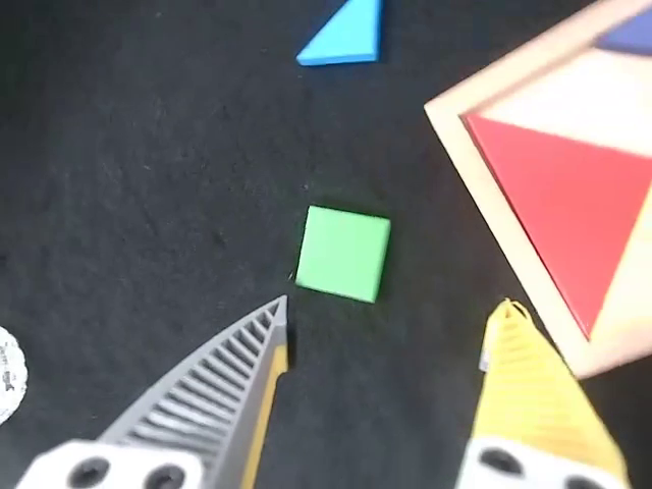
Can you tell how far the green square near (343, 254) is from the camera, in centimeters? 19.4 centimeters
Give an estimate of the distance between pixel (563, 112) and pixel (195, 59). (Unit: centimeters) 16.3 centimeters
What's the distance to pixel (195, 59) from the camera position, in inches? 8.8 inches
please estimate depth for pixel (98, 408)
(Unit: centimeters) 24.6 centimeters
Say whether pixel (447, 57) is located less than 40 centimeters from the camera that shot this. yes
